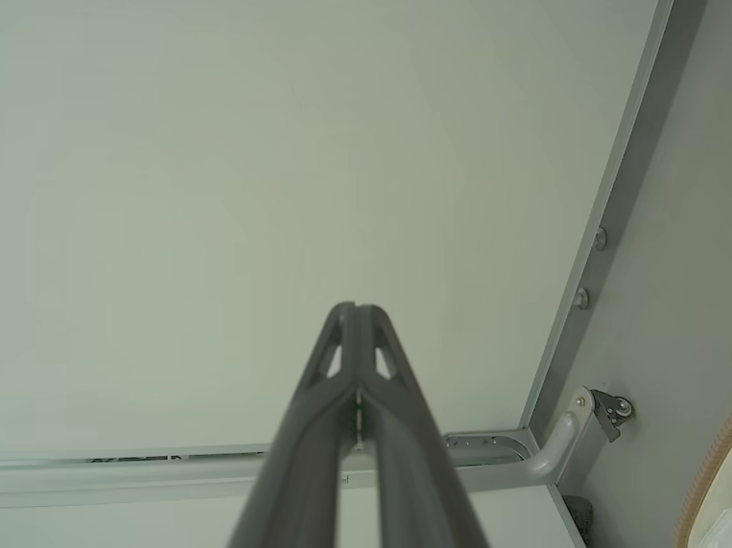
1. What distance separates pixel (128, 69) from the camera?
516 mm.
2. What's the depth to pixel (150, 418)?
Pixel (150, 418) sits about 795 mm away.
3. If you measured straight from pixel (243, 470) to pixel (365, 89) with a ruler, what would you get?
649 mm or so.
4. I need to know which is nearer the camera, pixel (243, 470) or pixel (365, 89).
Pixel (365, 89) is nearer the lens.
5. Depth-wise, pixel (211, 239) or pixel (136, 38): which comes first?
Pretty sure it's pixel (136, 38).
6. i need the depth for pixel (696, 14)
587 mm.
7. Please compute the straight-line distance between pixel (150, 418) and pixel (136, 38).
It's about 601 mm.
